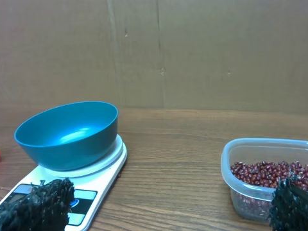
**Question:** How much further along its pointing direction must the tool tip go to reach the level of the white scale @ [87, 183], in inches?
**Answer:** The approach depth from the fingertips to the white scale @ [87, 183] is about 7.3 inches.

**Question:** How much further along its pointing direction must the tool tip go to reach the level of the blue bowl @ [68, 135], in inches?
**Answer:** The approach depth from the fingertips to the blue bowl @ [68, 135] is about 11.8 inches.

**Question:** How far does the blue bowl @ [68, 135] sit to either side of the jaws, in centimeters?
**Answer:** Centering the tool tip on the blue bowl @ [68, 135] calls for a sideways translation of 22.2 centimeters to the left.

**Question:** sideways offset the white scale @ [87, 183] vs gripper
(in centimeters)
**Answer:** The lateral move that lines the hand up with the white scale @ [87, 183] is 14.2 centimeters to the left.

